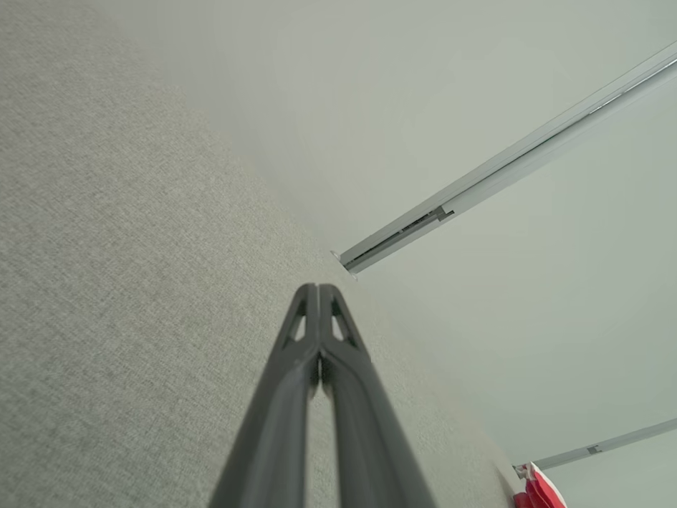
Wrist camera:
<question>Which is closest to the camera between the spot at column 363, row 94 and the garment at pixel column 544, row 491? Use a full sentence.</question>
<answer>Between the garment at pixel column 544, row 491 and the spot at column 363, row 94, the nearer to the camera turns out to be the garment at pixel column 544, row 491.</answer>
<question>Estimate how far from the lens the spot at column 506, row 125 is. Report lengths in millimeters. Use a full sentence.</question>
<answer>The distance from the camera to the spot at column 506, row 125 is 690 mm.</answer>
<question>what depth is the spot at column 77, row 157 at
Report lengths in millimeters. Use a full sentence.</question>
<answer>The spot at column 77, row 157 is at a depth of 200 mm.</answer>
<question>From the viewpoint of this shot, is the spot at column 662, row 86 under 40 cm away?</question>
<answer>no</answer>
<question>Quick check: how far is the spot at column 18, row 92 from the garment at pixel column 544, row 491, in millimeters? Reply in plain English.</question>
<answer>Straight-line distance, the spot at column 18, row 92 to the garment at pixel column 544, row 491: 712 mm.</answer>
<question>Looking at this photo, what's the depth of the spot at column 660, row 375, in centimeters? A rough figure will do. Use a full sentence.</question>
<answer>Looking through the camera, the spot at column 660, row 375 is about 97 cm away.</answer>
